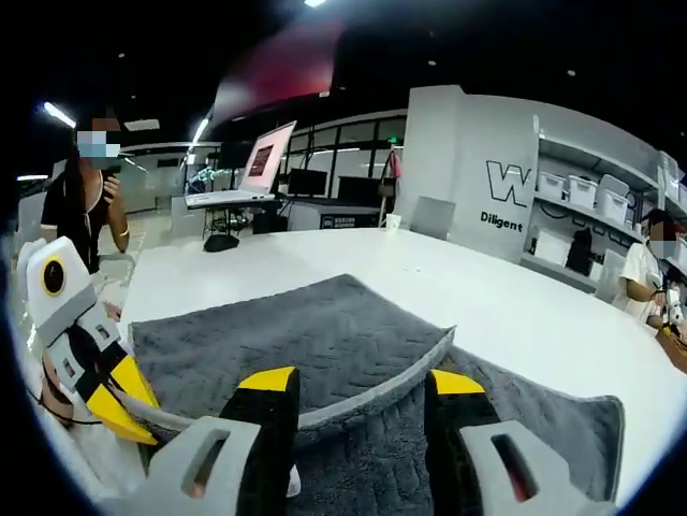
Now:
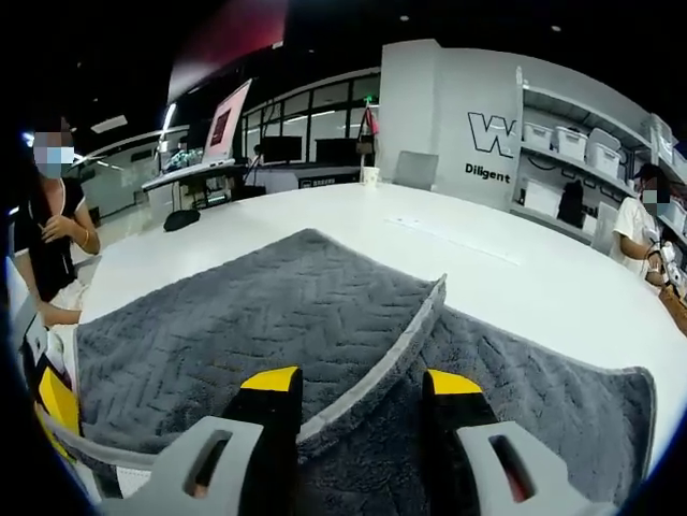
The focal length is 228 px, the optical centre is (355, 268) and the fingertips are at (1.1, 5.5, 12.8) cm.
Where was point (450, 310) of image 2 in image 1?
[456, 348]
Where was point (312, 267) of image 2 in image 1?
[353, 306]
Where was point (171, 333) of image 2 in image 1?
[241, 345]
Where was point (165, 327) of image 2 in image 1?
[233, 339]
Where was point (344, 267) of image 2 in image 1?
[378, 309]
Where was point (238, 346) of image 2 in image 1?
[304, 360]
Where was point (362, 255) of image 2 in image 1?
[391, 301]
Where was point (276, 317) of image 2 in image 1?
[330, 343]
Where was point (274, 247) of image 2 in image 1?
[318, 287]
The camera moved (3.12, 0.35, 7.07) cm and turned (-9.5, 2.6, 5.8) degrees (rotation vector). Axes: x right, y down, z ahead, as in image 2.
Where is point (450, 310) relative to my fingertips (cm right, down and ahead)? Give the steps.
Match in image 1: (456, 348)
Lens distortion: too large to triangulate
Depth ≈ 19.6 cm
Right of the camera ≈ 8.8 cm
Down from the camera ≈ 3.8 cm
From the fingertips = (right, down, depth) - fingertips = (8.8, 3.8, 19.6) - (1.1, 5.5, 12.8) = (7.7, -1.7, 6.8) cm
Would the fingertips close on that exact spot? no
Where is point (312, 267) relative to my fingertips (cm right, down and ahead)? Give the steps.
Match in image 1: (353, 306)
Lens distortion: small
Without the rotation = (353, 306) rotated by (9.5, -2.6, -5.8) degrees = (345, 268)
Parallax in x = 345 - 312 = 33 px
Pixels from centre = 345 - 355 = -10 px
Depth = (focal length · move right - pixels from centre · move ahead) / parallax = (228 · 3.12 - (-10) · 7.07) / 33 = (711.36 - (-70.7)) / 33 = 782.06 / 33 = 23.7 cm
Right of the camera = (x - centre x) · depth / focal length = (312 - 355) · 23.7 / 228 = -4.5 cm
Down from the camera = (y - centre y) · depth / focal length = (267 - 268) · 23.7 / 228 = -0.1 cm
From the fingertips = (right, down, depth) - fingertips = (-4.5, -0.1, 23.7) - (1.1, 5.5, 12.8) = (-5.6, -5.6, 10.9) cm
Would the fingertips close on that exact spot? no
